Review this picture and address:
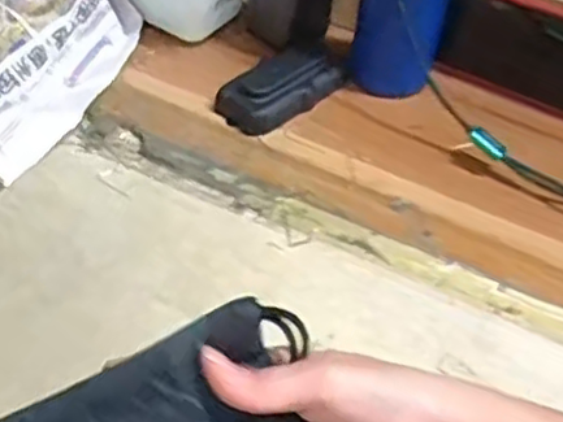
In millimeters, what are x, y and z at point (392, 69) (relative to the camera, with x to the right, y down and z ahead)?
(82, -106, 636)

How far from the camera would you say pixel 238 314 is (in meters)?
0.389

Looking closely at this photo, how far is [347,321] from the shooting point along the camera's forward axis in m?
0.513

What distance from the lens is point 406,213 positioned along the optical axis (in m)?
0.578

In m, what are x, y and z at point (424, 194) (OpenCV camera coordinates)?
(0.098, -0.012, 0.592)

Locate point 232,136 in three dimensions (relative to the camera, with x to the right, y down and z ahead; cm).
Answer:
(-3.6, -5.4, 61.2)

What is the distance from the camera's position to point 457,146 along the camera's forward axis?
2.035 ft

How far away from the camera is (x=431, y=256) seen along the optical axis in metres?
0.552

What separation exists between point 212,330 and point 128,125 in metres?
0.272

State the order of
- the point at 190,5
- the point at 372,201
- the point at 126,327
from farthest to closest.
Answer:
the point at 190,5 → the point at 372,201 → the point at 126,327

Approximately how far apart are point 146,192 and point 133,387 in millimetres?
210

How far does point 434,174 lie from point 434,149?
0.023 metres

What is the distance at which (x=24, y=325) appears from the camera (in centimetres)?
48.9

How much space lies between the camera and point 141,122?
0.619 metres

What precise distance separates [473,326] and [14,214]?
297mm

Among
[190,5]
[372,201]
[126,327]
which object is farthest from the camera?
[190,5]

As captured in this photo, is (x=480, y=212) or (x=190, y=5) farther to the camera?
(x=190, y=5)

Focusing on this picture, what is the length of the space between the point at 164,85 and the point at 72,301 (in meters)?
0.212

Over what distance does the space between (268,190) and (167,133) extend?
9.2 cm

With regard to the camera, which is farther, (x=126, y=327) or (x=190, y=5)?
(x=190, y=5)

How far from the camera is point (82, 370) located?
47.3cm

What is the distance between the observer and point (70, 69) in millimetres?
627
